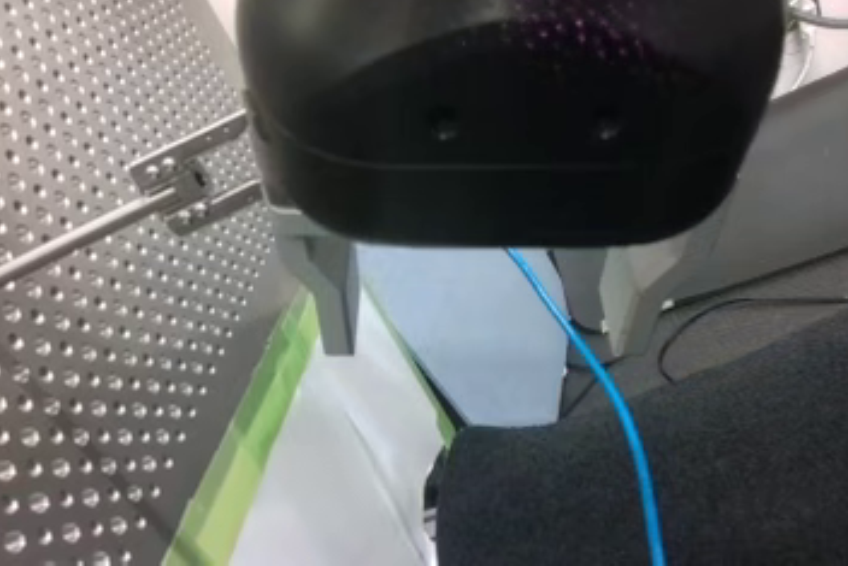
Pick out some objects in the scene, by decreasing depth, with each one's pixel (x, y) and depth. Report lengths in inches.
gray panel: [470, 319]; 39.9 in
green tape: [446, 429]; 35.0 in
green tape: [210, 526]; 15.6 in

